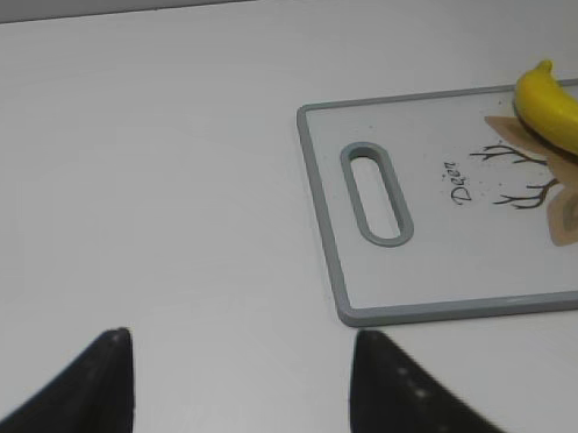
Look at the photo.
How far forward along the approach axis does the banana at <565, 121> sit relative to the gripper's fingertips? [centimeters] The banana at <565, 121> lies ahead of the gripper tips, along the gripper axis, by 33.8 cm.
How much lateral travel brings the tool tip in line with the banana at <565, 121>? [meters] The side-to-side move that centers the gripper on the banana at <565, 121> is 0.251 m right.
